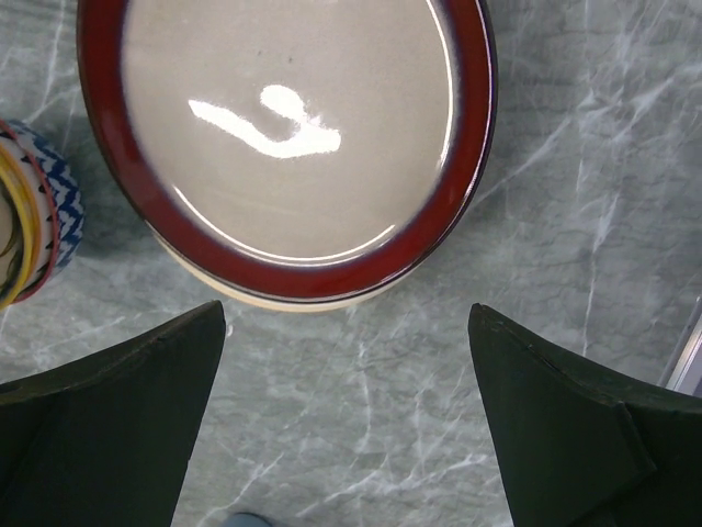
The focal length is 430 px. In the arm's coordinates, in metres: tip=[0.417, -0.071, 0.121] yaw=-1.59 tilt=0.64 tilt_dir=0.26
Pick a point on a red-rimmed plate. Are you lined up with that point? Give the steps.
Red-rimmed plate: pixel (147, 52)
Going straight down, the gripper lands at: (381, 258)
Error right in the picture ~ -0.118 m
Error up in the picture ~ 0.102 m
Picture right, in the arm's axes = (cos(yaw), sin(yaw)) = (cos(-1.59), sin(-1.59)) = (-0.019, -1.000)
Picture up, in the arm's axes = (-sin(yaw), cos(yaw)) = (1.000, -0.019)
Move = error right * picture right + error up * picture up = -0.118 * (-0.019, -1.000) + 0.102 * (1.000, -0.019) = (0.104, 0.116) m
Target = tip + move = (0.417, -0.071) + (0.104, 0.116) = (0.521, 0.045) m
Distance to move = sqrt(0.104**2 + 0.116**2) = 0.156 m
Lined up (within 0.02 m)? 0.156 >= 0.02, so no
